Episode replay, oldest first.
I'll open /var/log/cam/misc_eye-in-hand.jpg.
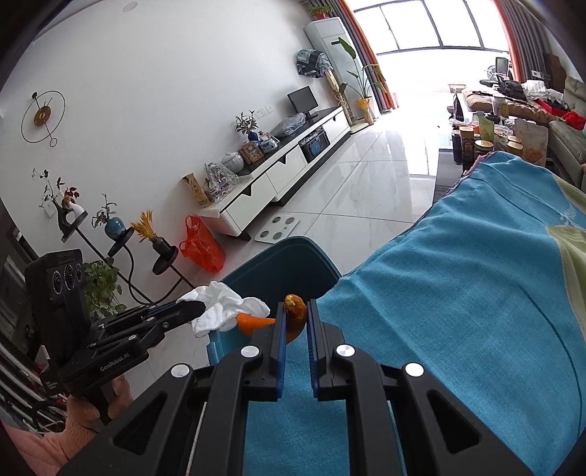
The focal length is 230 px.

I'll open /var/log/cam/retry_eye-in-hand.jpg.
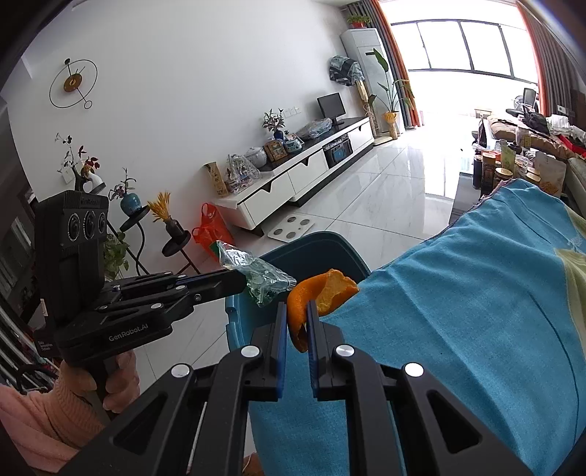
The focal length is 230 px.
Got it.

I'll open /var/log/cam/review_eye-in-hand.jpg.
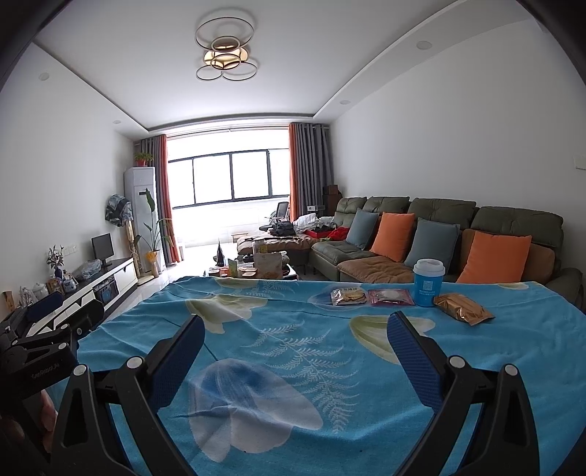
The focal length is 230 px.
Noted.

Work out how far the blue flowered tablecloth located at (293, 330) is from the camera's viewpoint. 13.1 inches.
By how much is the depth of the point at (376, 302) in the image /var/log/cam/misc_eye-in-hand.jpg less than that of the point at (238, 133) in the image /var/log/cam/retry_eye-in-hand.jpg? 61.8 inches.
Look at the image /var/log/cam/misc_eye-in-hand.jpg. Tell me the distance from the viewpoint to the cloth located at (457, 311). 5.0 inches.
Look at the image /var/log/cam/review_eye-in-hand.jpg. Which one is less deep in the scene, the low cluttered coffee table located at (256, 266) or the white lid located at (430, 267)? The white lid.
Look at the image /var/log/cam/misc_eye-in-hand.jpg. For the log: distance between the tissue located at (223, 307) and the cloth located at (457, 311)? 7.2 inches.
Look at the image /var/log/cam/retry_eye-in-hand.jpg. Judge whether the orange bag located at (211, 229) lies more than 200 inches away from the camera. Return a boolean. False
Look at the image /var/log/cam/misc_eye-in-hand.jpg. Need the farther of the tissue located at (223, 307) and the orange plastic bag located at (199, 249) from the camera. The orange plastic bag.
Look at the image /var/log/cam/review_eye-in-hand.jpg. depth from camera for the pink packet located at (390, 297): 15.8 inches.
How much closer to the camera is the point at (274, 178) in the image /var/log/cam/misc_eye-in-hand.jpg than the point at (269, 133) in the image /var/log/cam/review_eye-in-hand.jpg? 97.0 inches.
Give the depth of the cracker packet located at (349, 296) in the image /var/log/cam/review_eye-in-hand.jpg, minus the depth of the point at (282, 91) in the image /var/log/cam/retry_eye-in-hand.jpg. -58.1 inches.
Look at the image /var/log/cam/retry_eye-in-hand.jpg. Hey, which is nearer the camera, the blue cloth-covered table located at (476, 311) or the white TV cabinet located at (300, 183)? The blue cloth-covered table.
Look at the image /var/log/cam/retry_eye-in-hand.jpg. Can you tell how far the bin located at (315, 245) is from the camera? 14.7 inches.
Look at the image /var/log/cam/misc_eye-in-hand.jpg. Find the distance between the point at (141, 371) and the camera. 49.6 inches.
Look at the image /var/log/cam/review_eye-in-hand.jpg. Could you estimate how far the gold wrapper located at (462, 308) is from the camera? 11.5 inches.
